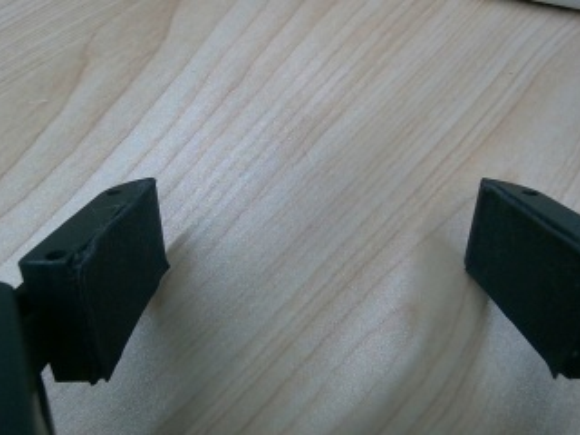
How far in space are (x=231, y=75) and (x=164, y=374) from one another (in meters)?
0.090

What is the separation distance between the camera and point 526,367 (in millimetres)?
92

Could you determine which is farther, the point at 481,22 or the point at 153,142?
the point at 481,22

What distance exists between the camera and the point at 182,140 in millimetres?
117

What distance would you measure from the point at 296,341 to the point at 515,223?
5.4 cm

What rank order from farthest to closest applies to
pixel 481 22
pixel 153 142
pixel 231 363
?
pixel 481 22
pixel 153 142
pixel 231 363

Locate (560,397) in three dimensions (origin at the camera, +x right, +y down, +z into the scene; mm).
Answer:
(62, 41, 89)

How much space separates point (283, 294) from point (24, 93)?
10.3 cm

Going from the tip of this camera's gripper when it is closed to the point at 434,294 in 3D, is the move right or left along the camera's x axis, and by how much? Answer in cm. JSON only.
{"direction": "right", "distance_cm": 3.1}

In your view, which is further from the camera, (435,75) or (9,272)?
(435,75)

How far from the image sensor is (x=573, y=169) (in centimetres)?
11.4

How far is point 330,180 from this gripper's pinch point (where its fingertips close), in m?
0.010

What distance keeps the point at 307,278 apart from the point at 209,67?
7.6 centimetres

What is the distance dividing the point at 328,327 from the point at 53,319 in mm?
60

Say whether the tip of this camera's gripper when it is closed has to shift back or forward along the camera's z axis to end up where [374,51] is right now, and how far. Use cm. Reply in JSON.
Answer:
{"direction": "forward", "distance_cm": 2.4}

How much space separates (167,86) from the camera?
0.125 metres

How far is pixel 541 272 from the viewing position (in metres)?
0.065

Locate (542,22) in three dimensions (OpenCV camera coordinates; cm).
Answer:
(9.0, -6.9, 13.8)

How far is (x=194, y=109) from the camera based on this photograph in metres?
0.121

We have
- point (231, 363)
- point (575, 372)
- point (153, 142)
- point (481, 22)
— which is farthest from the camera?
point (481, 22)

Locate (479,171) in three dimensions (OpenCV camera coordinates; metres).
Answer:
(0.055, -0.013, 0.113)

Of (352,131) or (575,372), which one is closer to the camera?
(575,372)

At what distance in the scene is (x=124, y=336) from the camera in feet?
0.220

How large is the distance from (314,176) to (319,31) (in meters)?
0.057

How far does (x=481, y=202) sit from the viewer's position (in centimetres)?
8.3

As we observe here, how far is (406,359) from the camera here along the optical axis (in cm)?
9.2

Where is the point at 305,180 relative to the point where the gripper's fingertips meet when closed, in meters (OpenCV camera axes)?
(-0.001, -0.006, 0.004)
